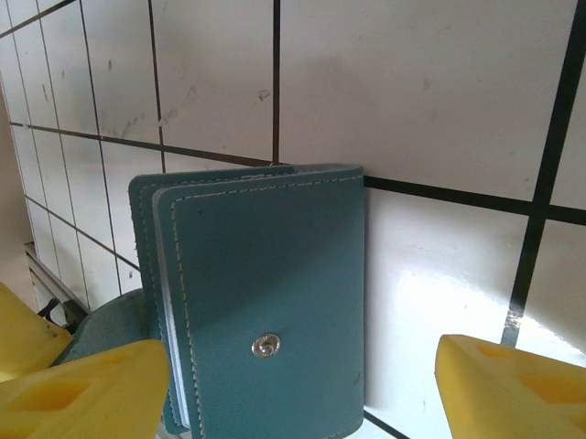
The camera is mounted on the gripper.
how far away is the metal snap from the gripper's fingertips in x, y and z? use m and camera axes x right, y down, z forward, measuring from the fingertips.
(-0.011, 0.006, 0.026)
